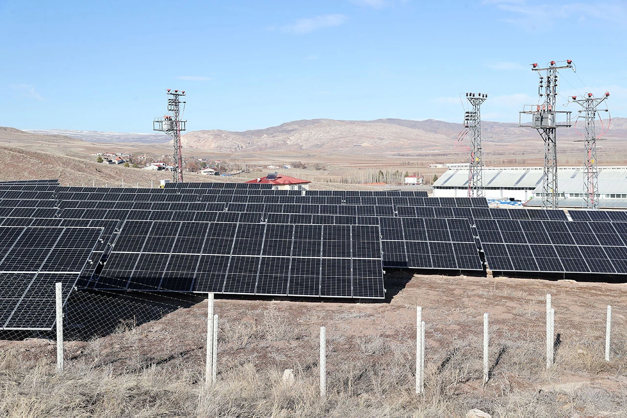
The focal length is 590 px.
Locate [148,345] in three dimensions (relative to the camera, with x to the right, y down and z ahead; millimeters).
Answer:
(-3246, 2692, 11625)

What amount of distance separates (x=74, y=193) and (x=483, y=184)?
46930 millimetres

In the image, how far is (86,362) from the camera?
34.3ft

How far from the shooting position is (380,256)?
52.9 ft

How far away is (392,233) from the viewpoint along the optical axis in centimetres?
2153

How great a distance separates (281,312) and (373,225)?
529 cm

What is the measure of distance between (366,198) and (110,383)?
2584 centimetres

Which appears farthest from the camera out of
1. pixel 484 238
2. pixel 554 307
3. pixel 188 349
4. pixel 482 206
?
pixel 482 206

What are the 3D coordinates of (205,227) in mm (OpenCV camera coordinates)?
(-3282, 551, 17938)

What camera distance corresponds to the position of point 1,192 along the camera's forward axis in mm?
33562

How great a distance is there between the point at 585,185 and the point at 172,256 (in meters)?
48.3

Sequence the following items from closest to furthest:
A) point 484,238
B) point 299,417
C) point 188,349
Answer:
point 299,417 → point 188,349 → point 484,238

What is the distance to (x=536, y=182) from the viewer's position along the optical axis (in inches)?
2498

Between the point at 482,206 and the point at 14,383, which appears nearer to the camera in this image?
the point at 14,383

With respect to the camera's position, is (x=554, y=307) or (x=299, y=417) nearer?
(x=299, y=417)

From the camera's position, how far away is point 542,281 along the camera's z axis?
1922 cm

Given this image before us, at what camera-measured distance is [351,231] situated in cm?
1744

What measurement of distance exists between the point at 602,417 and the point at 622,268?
12.3m

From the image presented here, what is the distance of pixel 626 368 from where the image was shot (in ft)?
34.3

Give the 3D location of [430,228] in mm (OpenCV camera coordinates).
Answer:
(4290, 719, 21672)

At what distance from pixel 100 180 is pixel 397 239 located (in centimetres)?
5469

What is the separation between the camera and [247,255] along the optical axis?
16.4m

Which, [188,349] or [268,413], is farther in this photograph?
[188,349]
